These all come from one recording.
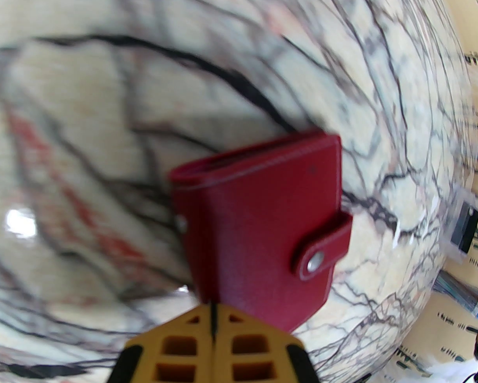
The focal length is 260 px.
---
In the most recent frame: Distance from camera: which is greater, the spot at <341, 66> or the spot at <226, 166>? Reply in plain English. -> As for the spot at <341, 66> and the spot at <226, 166>, the farther away is the spot at <341, 66>.
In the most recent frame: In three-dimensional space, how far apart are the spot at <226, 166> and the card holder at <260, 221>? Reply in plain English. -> The distance from the spot at <226, 166> to the card holder at <260, 221> is 0.023 meters.
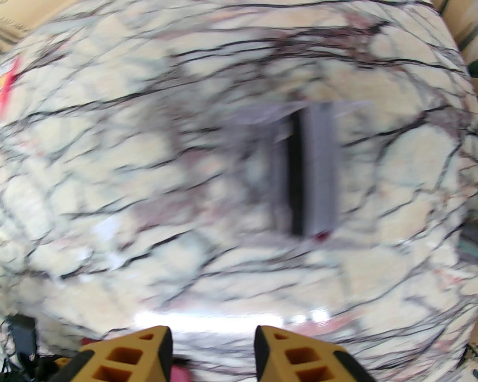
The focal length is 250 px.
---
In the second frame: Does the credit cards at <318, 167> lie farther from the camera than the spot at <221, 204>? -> no
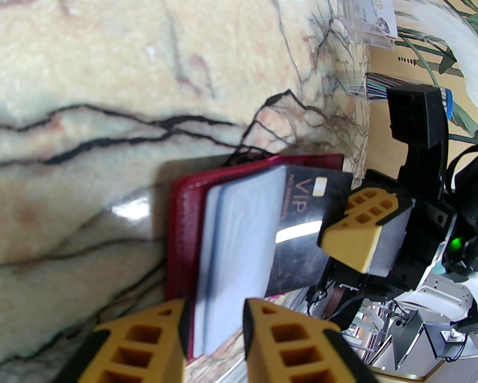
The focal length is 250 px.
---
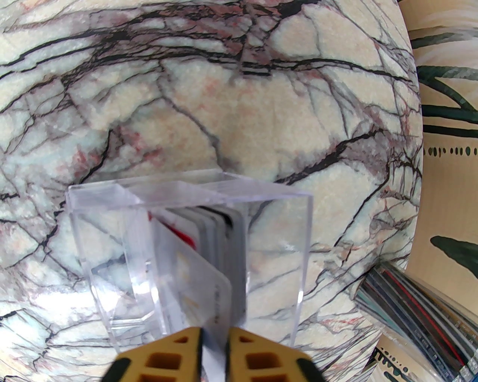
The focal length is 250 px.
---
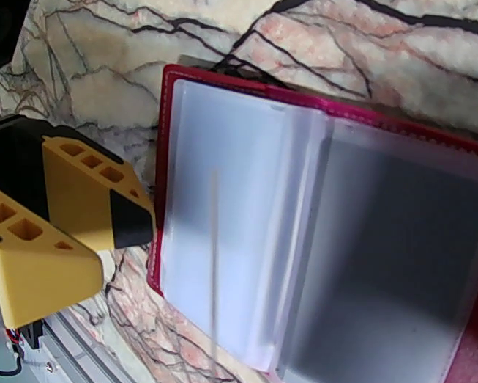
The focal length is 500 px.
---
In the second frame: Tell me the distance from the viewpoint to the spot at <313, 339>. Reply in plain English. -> Measured from the camera, the spot at <313, 339> is 0.068 meters away.
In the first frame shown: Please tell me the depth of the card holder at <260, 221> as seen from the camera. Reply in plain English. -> The camera depth at the card holder at <260, 221> is 0.089 meters.
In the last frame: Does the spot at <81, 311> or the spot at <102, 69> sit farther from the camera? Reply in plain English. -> Of the spot at <81, 311> and the spot at <102, 69>, the camera is farther from the spot at <81, 311>.
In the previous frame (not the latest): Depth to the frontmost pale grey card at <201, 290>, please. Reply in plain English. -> Seen from the camera, the frontmost pale grey card at <201, 290> lies at a depth of 0.085 meters.
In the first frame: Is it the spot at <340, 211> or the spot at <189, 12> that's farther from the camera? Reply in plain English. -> When the spot at <340, 211> and the spot at <189, 12> are compared by camera distance, the farther is the spot at <340, 211>.
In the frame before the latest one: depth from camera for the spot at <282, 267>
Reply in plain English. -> The spot at <282, 267> lies at roughly 0.180 meters from the camera.
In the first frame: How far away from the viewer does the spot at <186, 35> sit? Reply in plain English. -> The range from the camera to the spot at <186, 35> is 0.073 meters.
